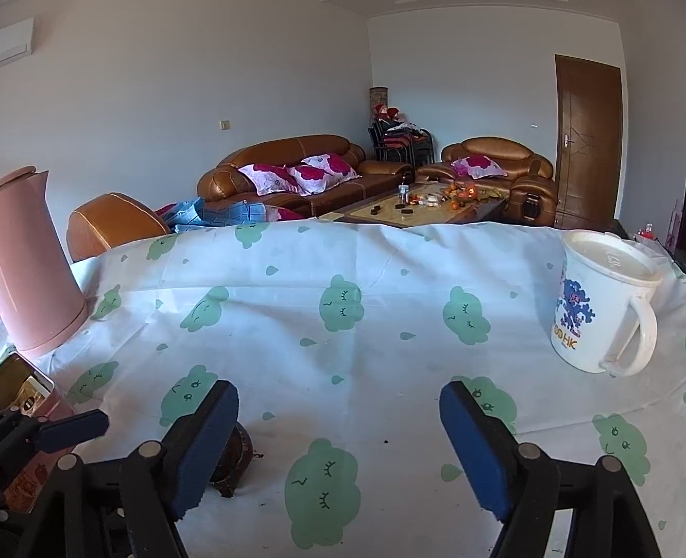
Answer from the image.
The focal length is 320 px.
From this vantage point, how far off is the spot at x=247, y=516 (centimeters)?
Close to 12.9cm.
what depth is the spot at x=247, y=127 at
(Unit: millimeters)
I'd estimate 2703mm.
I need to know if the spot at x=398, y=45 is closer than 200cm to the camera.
No
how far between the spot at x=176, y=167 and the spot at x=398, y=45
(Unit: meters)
They're about 3.380m apart.
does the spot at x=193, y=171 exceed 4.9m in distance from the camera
No
